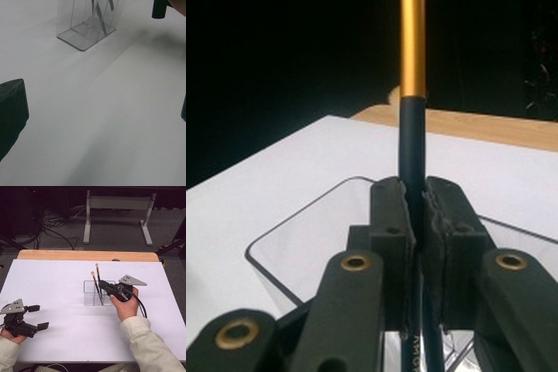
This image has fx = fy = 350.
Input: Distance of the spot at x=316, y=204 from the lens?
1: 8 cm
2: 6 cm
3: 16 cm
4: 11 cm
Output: 3: 16 cm
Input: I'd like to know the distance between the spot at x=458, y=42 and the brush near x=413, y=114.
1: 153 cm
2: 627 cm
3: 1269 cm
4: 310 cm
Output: 1: 153 cm
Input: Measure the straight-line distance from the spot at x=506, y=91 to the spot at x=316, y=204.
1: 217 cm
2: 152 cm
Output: 2: 152 cm
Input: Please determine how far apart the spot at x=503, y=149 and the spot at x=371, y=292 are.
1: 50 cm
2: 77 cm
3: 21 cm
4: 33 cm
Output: 4: 33 cm
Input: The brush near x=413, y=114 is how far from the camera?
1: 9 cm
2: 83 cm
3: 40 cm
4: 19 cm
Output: 1: 9 cm
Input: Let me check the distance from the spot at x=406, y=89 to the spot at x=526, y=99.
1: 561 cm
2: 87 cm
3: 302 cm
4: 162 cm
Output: 4: 162 cm
